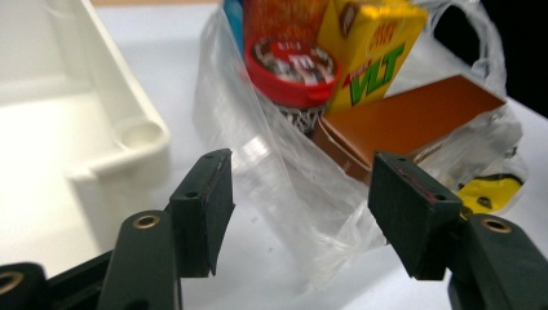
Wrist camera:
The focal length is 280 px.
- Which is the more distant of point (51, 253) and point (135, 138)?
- point (51, 253)
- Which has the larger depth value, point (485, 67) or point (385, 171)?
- point (485, 67)
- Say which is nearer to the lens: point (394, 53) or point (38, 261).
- point (38, 261)
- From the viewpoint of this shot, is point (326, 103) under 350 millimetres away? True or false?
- true
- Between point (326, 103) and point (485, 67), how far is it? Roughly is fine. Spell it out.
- two hundred forty-three millimetres
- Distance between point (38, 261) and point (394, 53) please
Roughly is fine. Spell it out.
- two hundred fifty-seven millimetres
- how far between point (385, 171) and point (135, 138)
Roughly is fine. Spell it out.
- ninety millimetres
